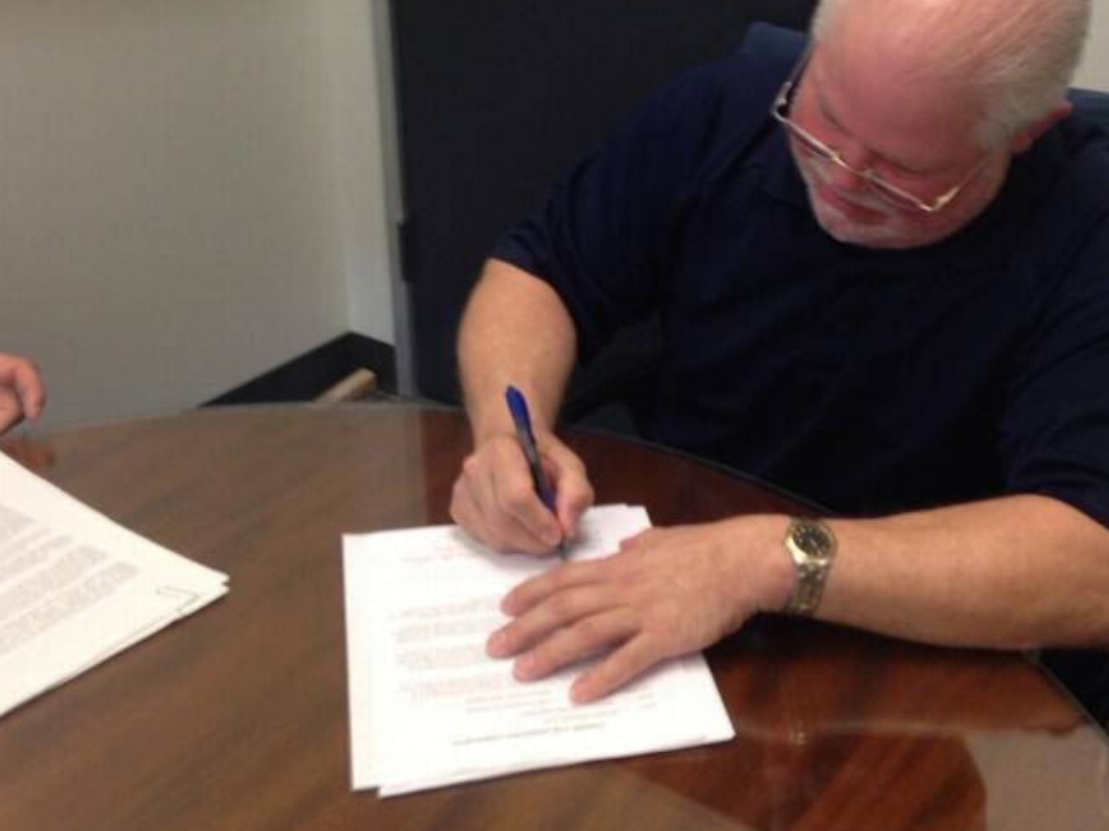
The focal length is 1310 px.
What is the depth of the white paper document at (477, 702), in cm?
77.4
